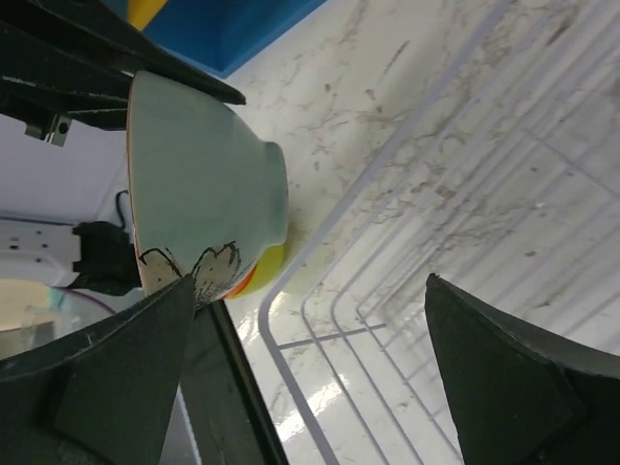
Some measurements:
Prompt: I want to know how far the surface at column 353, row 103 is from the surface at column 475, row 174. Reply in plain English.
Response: A straight line from the surface at column 353, row 103 to the surface at column 475, row 174 would be 0.154 metres long.

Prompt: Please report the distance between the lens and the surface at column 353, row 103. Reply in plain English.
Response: Seen from the camera, the surface at column 353, row 103 lies at a depth of 0.411 metres.

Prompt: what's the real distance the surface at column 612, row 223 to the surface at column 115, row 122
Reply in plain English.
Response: Measured point to point, the surface at column 612, row 223 and the surface at column 115, row 122 are 0.297 metres apart.

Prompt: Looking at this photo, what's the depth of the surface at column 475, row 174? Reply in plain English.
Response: The surface at column 475, row 174 sits 0.315 metres from the camera.

